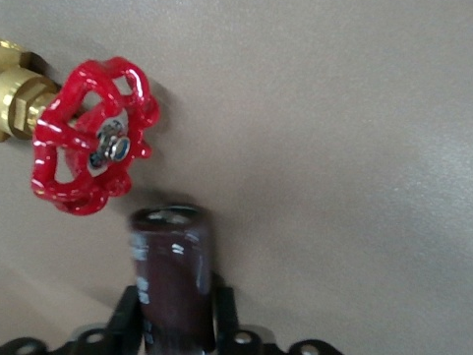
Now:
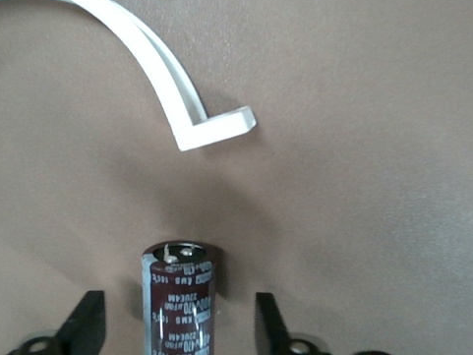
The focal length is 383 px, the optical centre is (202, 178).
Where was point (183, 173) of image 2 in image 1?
out of view
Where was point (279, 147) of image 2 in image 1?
out of view
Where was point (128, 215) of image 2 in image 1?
out of view
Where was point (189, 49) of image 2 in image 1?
out of view
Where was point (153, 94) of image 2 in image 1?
out of view
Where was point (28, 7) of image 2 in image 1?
out of view
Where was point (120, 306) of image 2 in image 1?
out of view
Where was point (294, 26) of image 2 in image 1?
out of view
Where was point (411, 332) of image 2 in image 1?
out of view
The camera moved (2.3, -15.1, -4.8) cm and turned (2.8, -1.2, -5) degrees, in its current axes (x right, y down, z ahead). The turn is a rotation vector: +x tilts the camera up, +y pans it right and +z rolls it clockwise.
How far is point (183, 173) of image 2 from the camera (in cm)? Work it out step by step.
Match in image 1: out of view, so can't triangulate
Depth ≈ 16.3 cm
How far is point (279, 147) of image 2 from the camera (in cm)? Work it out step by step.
Match in image 1: out of view, so can't triangulate
Depth ≈ 15.6 cm
